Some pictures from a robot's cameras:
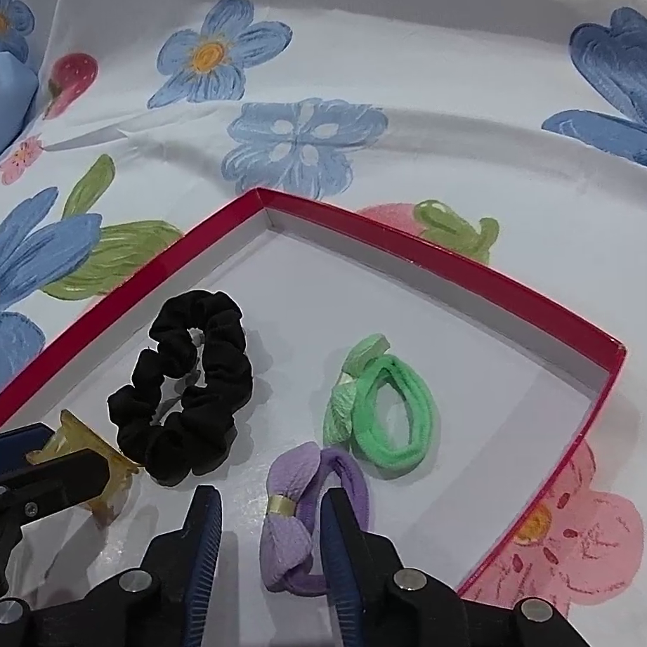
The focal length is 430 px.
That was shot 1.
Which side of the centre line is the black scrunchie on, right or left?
Left.
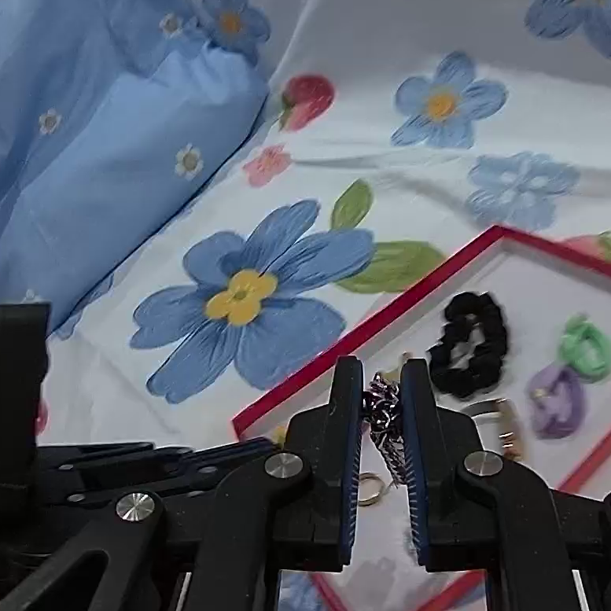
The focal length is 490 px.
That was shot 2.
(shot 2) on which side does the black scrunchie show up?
Right.
